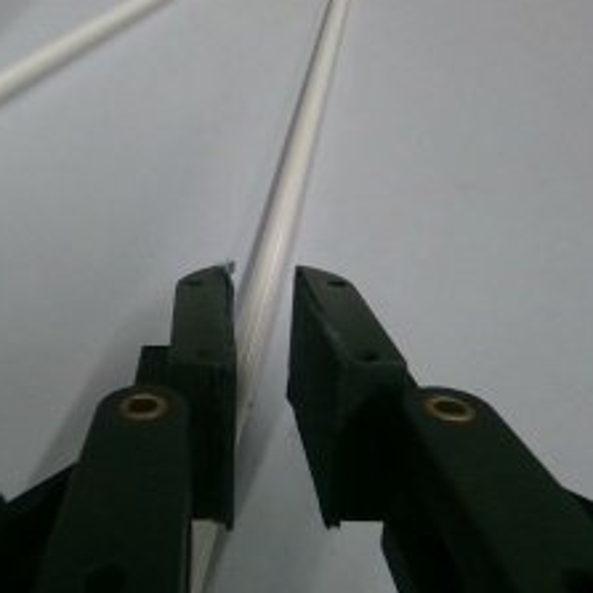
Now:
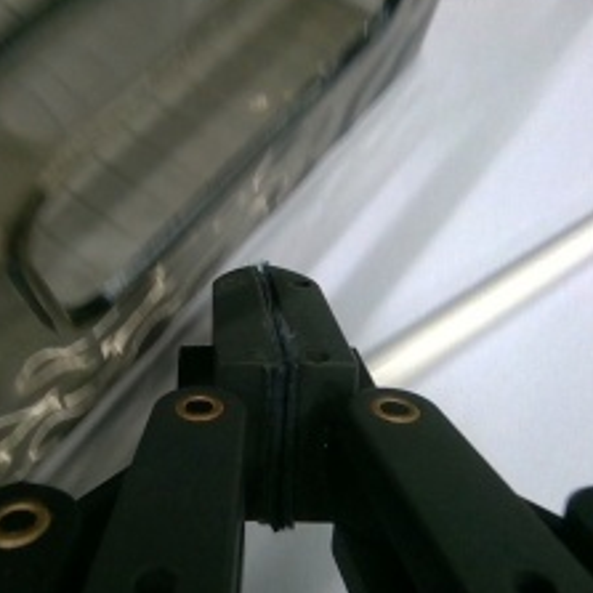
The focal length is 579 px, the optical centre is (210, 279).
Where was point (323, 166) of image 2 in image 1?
out of view
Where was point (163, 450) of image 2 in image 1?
on the gripper
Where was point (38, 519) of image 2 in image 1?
on the gripper
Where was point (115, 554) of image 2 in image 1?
on the gripper
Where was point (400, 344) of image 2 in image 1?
out of view
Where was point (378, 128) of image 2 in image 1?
out of view
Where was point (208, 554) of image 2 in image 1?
on the gripper
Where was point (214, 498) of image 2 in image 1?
on the gripper
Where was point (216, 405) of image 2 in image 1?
on the gripper
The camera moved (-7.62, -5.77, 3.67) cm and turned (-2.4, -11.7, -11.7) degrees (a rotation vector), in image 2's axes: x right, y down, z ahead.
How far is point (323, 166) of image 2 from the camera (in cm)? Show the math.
In image 1: out of view, so can't triangulate
Estimated depth ≈ 13.4 cm
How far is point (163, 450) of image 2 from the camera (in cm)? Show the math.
In image 1: it moves with the camera, so can't triangulate
Estimated depth ≈ 6.2 cm
